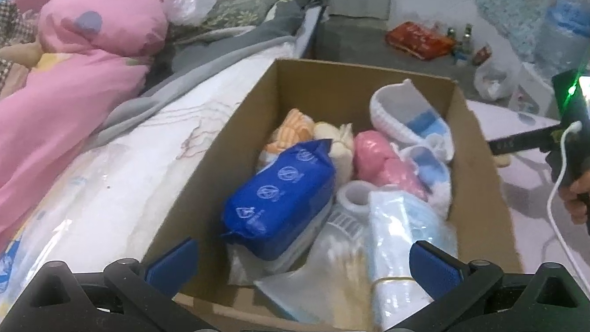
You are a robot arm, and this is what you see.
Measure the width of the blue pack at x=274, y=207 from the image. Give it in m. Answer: ~0.056 metres.
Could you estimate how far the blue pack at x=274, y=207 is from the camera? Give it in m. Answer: ~0.238 metres.
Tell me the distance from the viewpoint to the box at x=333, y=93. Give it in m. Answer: ~0.383 metres.
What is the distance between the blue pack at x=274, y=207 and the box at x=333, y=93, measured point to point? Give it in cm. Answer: ~19.3 centimetres.
